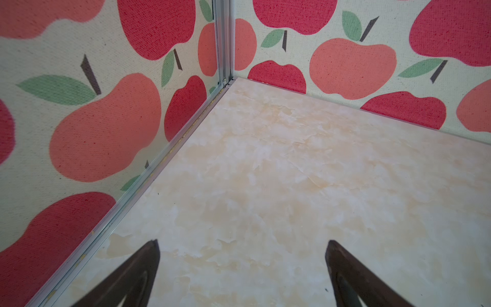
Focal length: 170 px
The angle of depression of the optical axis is 51 deg.
